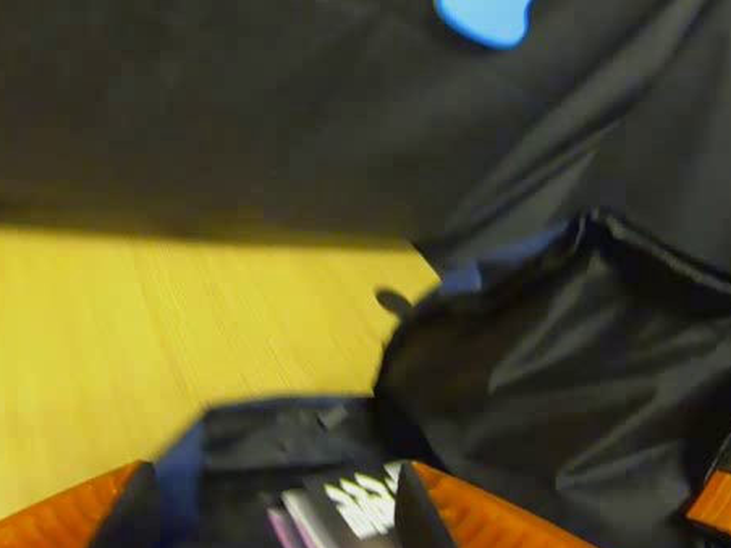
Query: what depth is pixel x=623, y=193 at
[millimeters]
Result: 798
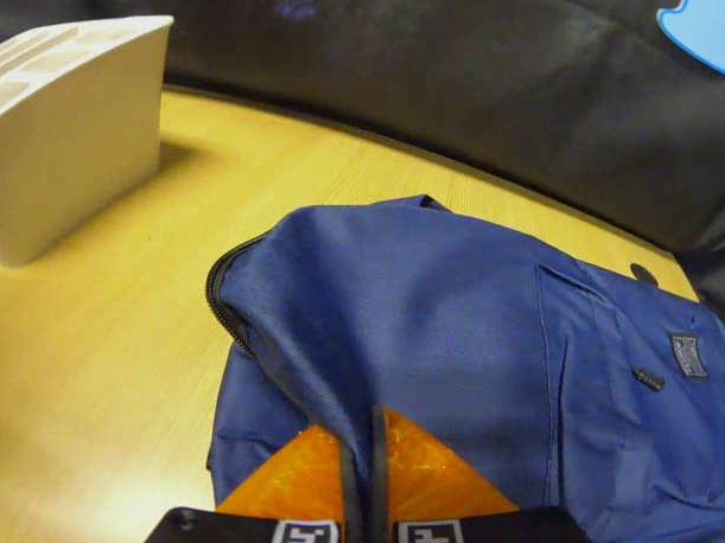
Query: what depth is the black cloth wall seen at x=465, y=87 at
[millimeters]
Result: 403
